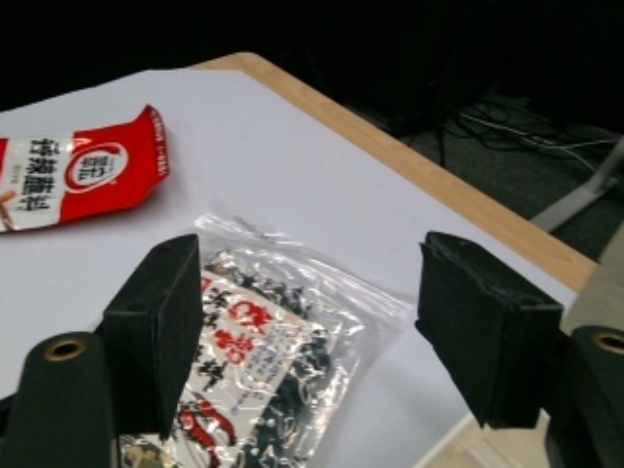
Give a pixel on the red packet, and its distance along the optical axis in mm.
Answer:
[47,180], 388 mm

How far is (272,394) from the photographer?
0.26m

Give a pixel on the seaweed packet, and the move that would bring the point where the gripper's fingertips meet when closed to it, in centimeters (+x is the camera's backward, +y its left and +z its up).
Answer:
(254,359), offset (-16.1, 3.7, -7.5)

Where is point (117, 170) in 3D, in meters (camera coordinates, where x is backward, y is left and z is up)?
(-0.392, 0.186, 0.061)

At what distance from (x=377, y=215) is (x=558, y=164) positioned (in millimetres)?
1651

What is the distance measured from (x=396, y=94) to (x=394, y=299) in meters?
1.49

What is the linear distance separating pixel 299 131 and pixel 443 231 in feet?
0.67

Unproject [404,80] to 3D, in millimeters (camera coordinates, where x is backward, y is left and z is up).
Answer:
(-1631, -346, 578)

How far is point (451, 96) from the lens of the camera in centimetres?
177.9

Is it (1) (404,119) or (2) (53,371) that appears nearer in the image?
(2) (53,371)

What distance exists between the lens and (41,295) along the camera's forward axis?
30.9cm

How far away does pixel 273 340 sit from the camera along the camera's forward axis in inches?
11.30

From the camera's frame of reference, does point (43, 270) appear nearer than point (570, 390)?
No

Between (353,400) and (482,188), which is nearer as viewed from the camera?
(353,400)

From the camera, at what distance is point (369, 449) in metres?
0.27

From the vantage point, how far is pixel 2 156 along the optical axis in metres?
0.39

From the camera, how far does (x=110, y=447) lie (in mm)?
46

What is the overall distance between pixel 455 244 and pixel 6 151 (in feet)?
1.51

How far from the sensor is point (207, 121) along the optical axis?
496 millimetres
